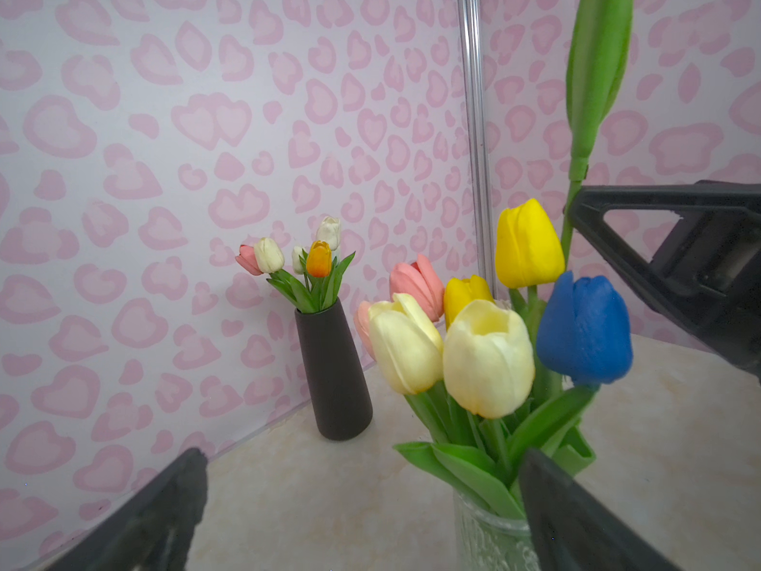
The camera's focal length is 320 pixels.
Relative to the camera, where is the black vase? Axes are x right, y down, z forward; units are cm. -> [-2.8, 17.0, 50.1]
